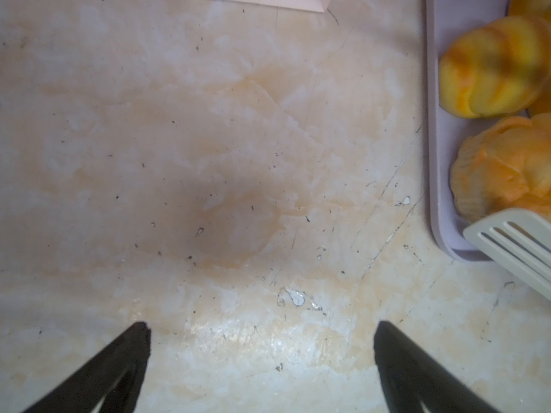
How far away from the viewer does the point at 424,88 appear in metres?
0.21

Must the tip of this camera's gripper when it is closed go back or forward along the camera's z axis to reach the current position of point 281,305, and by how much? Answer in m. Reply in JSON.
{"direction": "forward", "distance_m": 0.078}

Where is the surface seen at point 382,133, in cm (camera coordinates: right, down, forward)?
(8.7, -5.6, 19.7)

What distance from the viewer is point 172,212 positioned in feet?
0.51

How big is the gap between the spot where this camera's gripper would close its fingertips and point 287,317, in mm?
85

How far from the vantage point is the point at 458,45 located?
18.8 centimetres

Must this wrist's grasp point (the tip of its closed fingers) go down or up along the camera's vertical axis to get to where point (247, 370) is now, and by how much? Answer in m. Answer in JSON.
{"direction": "down", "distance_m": 0.059}

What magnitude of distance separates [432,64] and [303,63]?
0.355ft

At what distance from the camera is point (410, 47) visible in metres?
0.21

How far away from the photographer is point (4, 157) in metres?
0.13

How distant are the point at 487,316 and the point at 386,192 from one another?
141 mm

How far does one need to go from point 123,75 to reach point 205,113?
0.06 m

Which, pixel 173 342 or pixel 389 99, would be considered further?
pixel 389 99

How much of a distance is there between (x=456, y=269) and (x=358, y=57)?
187 millimetres

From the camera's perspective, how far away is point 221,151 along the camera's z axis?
0.17 m

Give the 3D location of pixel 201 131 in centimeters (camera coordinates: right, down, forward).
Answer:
(-5.3, -5.0, 16.2)

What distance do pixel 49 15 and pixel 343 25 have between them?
209 mm

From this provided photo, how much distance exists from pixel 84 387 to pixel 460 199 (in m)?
0.24

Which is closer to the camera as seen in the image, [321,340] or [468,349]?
[321,340]

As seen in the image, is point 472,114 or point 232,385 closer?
point 232,385

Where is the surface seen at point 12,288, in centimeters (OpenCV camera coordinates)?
(-16.1, 4.7, 13.2)

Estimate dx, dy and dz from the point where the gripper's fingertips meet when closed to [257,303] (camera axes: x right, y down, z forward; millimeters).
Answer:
(-7, 16, 74)

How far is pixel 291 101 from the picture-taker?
17.9cm

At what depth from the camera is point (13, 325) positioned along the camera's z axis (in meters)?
0.13

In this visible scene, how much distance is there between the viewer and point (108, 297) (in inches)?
5.70
